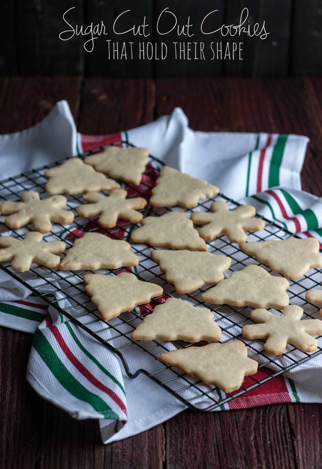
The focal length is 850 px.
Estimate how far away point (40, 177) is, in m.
0.952
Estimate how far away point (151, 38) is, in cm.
120.4
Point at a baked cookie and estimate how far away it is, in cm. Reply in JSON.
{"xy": [214, 364], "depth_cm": 68.5}
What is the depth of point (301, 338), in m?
0.707
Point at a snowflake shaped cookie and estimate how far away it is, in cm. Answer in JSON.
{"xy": [228, 222], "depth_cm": 84.7}
